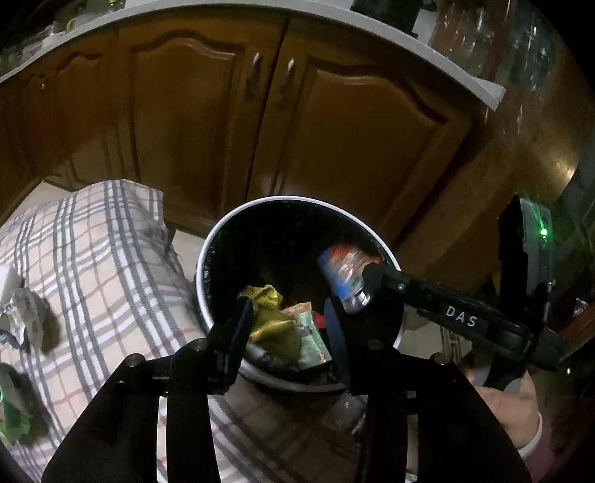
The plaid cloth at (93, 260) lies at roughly 16.6 centimeters from the camera.
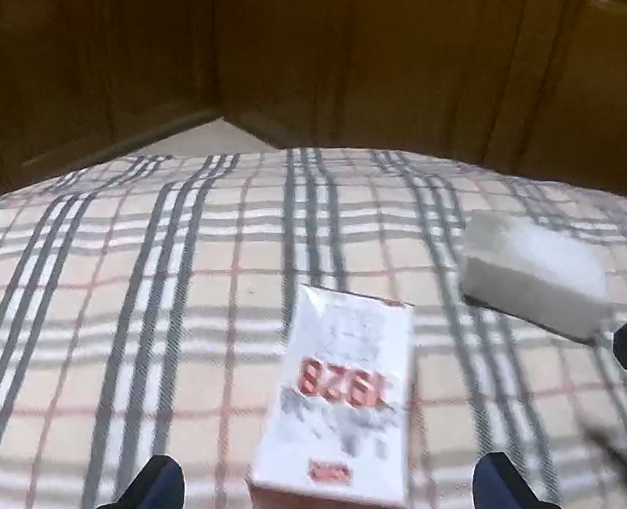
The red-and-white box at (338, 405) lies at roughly 14.5 centimeters from the camera.
